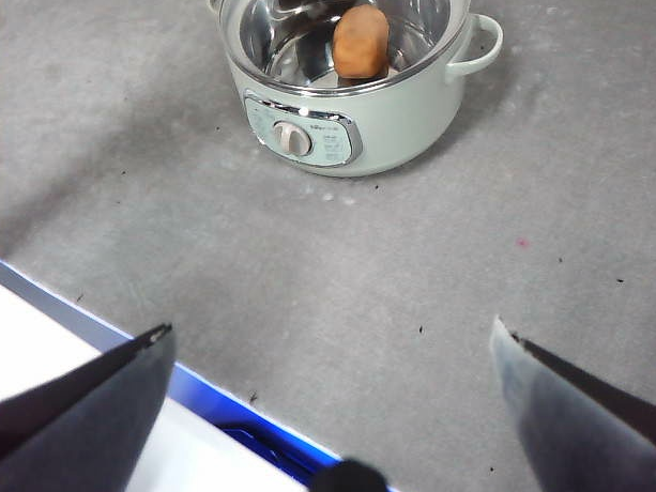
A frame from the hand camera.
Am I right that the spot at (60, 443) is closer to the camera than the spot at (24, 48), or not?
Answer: Yes
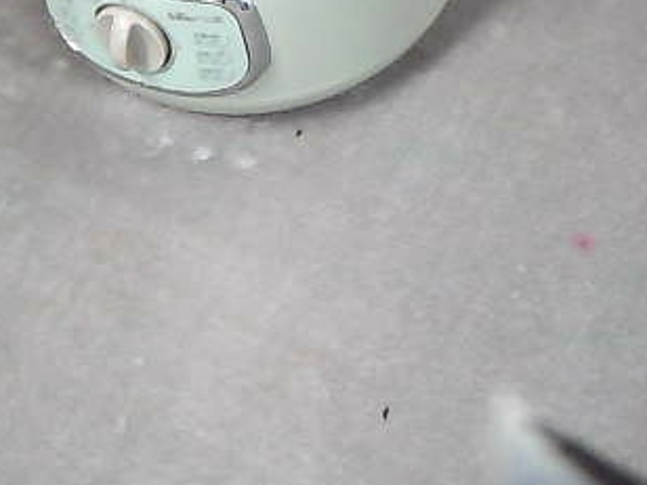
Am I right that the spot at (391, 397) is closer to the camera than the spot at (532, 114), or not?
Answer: Yes
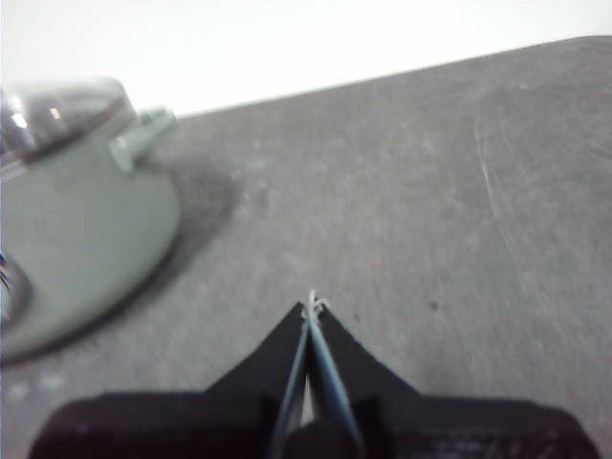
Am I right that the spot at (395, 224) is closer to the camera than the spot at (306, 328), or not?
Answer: No
